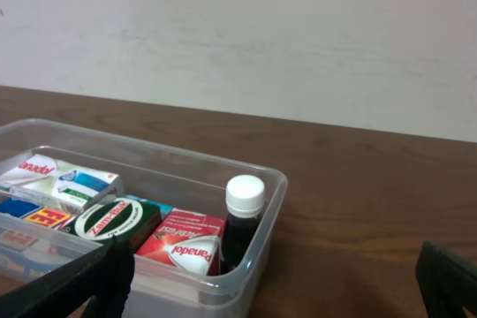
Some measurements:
Tell me if the tool tip is pointed at the white cap at (245, 186) with no more than 2 cm of miss. Yes or no? No.
Sideways adjustment for the container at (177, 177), in centimetres? Left 10.6 cm.
whats the distance gripper tips -> the green ointment box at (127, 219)
Use centimetres. 21.3 cm.
How far ahead along the tool axis is the white cap at (245, 186) from the TCP, in centimetres? 11.5 cm.
